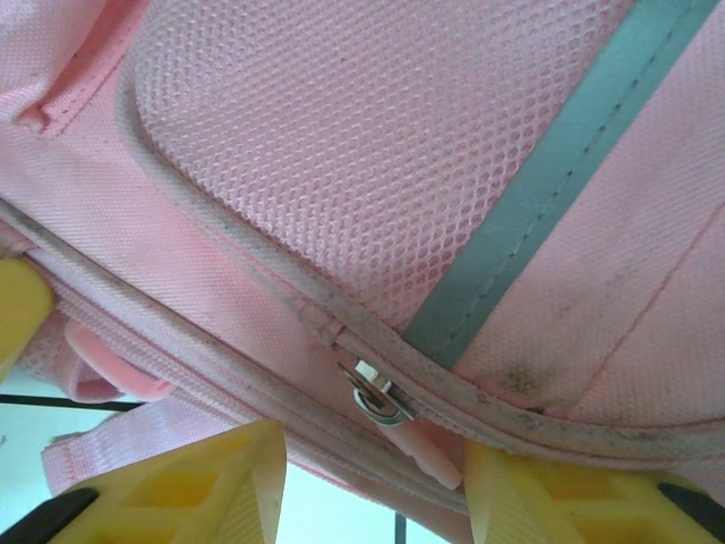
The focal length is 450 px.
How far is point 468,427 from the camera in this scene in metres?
0.075

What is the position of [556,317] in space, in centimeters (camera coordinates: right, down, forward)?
(3.2, 0.7, 7.4)

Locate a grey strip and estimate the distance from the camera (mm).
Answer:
[544, 193], 73 mm

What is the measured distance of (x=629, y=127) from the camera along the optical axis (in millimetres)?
70

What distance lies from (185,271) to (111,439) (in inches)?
4.61

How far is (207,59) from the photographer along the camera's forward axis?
0.086 meters

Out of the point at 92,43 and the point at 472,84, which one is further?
the point at 92,43

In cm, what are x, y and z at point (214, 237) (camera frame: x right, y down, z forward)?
(-3.0, -0.8, 9.0)

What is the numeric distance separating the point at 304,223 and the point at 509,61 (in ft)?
0.146

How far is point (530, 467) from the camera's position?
0.227ft

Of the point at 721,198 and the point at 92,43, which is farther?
the point at 92,43

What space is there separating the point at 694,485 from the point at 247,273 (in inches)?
3.19

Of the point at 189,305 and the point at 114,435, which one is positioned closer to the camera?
the point at 189,305

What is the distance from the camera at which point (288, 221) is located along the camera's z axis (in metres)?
0.083

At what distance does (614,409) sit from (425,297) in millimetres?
36

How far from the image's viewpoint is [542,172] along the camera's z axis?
73 mm

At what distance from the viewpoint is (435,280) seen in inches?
3.09

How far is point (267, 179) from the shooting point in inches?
3.29
